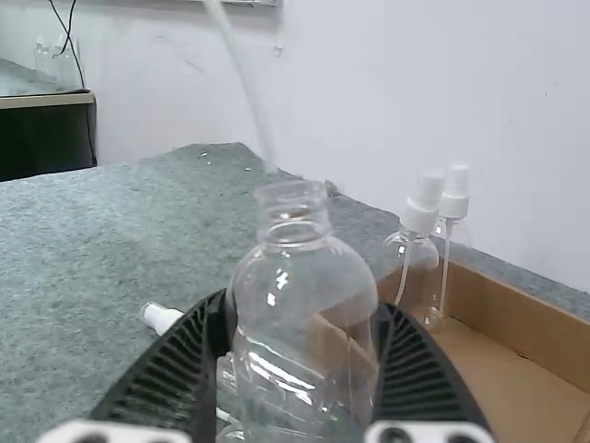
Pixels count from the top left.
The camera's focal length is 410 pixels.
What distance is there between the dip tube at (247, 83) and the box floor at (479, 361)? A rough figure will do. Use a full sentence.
The vector from the dip tube at (247, 83) to the box floor at (479, 361) has a length of 578 millimetres.
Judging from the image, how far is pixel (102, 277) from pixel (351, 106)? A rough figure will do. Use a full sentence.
The vector from pixel (102, 277) to pixel (351, 106) has a length of 387 millimetres.
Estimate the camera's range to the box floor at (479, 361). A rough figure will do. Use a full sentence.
The box floor at (479, 361) appears at a camera distance of 332 millimetres.
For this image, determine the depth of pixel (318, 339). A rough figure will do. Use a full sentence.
The distance from the camera to pixel (318, 339) is 113 millimetres.
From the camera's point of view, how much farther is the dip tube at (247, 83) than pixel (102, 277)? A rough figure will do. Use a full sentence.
The dip tube at (247, 83) is more remote from the camera than pixel (102, 277) by 334 millimetres.
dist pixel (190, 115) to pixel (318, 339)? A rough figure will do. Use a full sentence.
A string stretched from pixel (190, 115) to pixel (318, 339) would measure 841 millimetres.
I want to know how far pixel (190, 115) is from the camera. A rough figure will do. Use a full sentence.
The distance from the camera to pixel (190, 115) is 877 millimetres.
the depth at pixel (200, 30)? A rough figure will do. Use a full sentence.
The distance between the lens and pixel (200, 30) is 773 millimetres.
